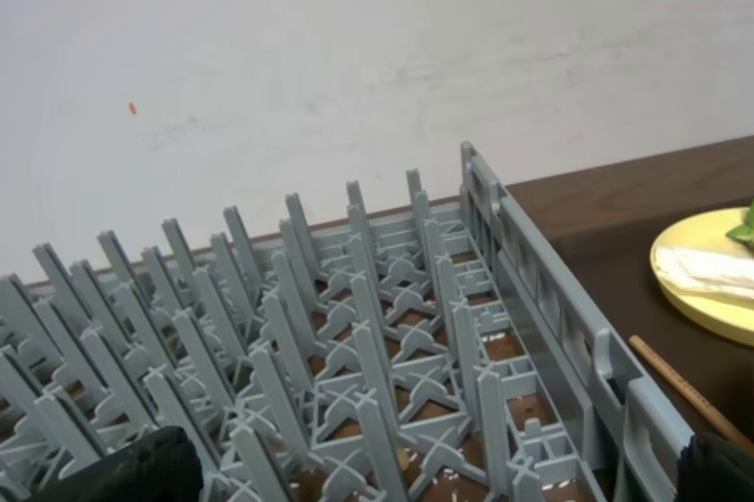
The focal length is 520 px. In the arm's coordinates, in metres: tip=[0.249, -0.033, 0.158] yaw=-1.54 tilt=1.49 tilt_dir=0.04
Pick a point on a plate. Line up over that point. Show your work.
Plate: pixel (746, 321)
Where the gripper would land: below the image
Offset right in the image ≈ 0.190 m
Offset up in the image ≈ 0.220 m
Image right, in the arm's axes = (cos(yaw), sin(yaw)) = (cos(-1.54), sin(-1.54)) = (0.031, -1.000)
Image up, in the arm's axes = (-sin(yaw), cos(yaw)) = (1.000, 0.031)
Move = offset right · image right + offset up · image up = 0.190 · (0.031, -1.000) + 0.220 · (1.000, 0.031) = (0.226, -0.183) m
New position = tip + move = (0.249, -0.033) + (0.226, -0.183) = (0.475, -0.216) m
Length of the move = √(0.226² + (-0.183)²) = 0.291 m
Lined up before the move (within 0.02 m)? 0.291 ≥ 0.02, so no
